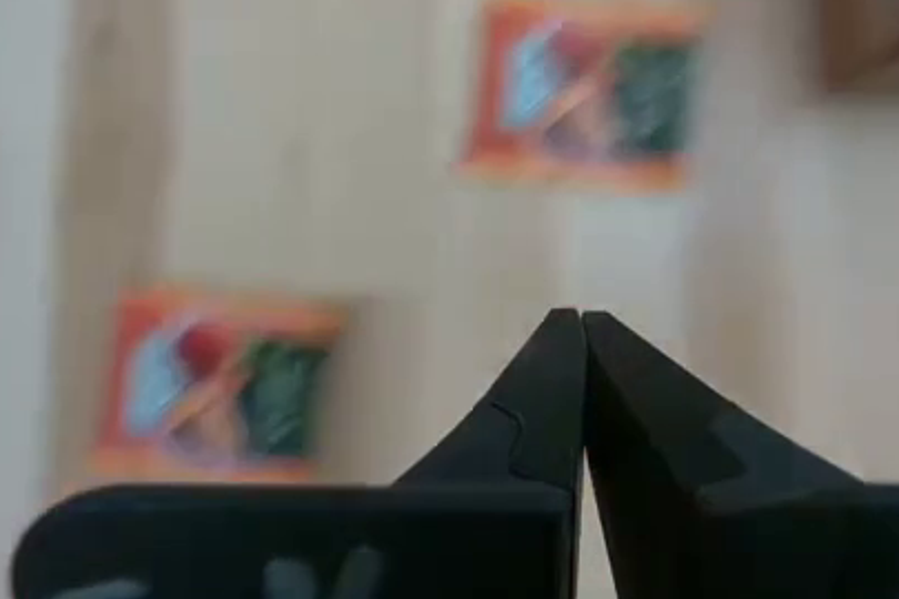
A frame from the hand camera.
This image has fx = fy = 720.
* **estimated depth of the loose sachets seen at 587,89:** 25.5 centimetres
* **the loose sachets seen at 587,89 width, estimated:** 7.6 centimetres
